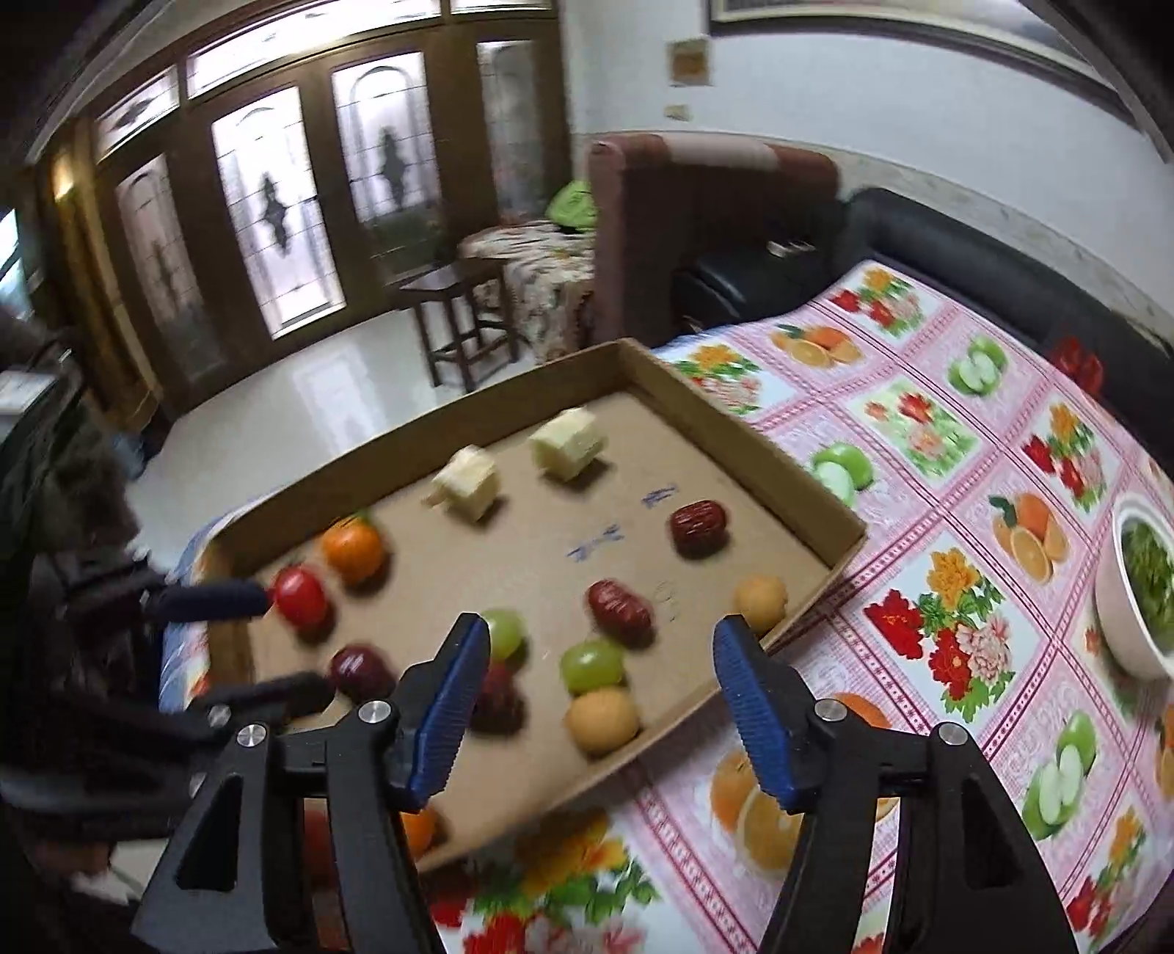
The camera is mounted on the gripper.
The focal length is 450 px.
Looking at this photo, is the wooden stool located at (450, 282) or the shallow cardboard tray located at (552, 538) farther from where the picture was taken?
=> The wooden stool is farther.
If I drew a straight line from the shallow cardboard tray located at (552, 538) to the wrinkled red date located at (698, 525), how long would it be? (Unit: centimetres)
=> About 7.4cm, straight-line.
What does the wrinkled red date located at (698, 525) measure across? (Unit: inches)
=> The wrinkled red date located at (698, 525): about 1.1in.
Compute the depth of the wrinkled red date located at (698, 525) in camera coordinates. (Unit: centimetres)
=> Depth: 21.5cm.
